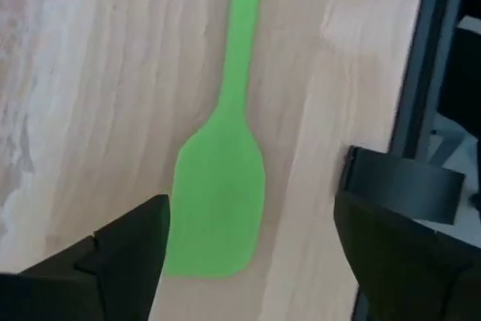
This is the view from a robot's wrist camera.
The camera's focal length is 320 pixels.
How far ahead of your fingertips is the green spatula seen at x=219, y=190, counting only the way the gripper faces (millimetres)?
9 mm
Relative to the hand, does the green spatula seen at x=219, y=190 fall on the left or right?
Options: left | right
left
